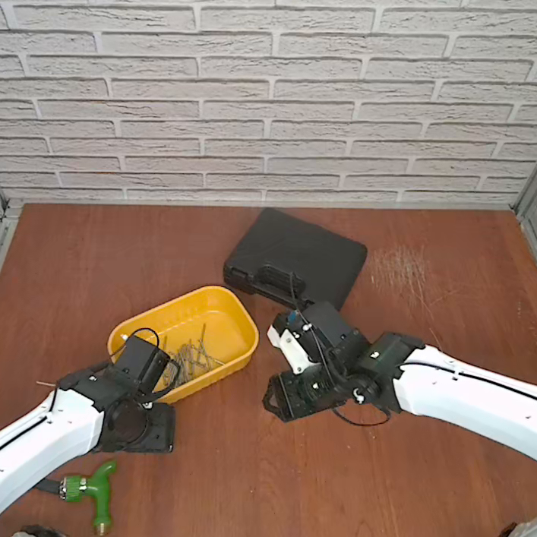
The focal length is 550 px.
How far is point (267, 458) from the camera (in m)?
0.881
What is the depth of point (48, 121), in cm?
110.3
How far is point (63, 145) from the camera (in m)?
1.150
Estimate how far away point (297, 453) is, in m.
0.887
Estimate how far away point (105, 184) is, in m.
1.230
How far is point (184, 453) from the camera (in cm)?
88.6
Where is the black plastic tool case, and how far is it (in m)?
(289, 259), 1.076 m
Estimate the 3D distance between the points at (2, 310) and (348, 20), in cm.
82.8
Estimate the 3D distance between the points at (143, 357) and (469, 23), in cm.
78.3
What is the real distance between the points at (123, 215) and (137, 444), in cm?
58.5
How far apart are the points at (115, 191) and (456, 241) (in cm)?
76.0
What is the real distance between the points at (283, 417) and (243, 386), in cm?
19.8
